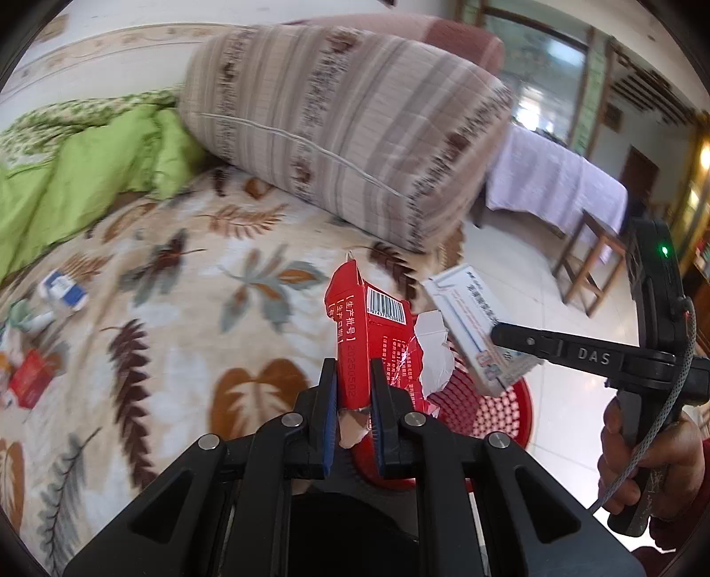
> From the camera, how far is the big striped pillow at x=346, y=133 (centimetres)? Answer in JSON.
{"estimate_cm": 36.6}
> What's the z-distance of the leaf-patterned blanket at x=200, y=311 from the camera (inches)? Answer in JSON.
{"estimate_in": 11.0}
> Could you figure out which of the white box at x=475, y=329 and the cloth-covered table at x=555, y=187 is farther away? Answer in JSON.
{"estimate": "cloth-covered table"}
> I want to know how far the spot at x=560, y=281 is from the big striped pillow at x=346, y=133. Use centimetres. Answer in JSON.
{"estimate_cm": 163.7}
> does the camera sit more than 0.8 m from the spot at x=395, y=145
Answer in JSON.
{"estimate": false}
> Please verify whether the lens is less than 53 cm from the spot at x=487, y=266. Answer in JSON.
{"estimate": false}
